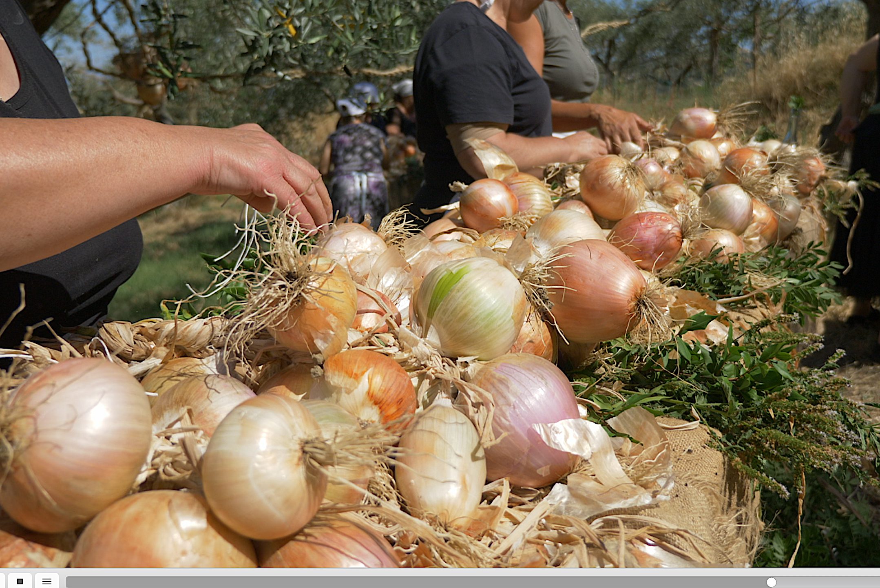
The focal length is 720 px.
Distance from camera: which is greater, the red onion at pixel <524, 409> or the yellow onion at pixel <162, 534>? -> the red onion
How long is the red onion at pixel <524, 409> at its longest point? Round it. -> 10 cm
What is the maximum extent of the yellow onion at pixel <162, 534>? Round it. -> 9 cm
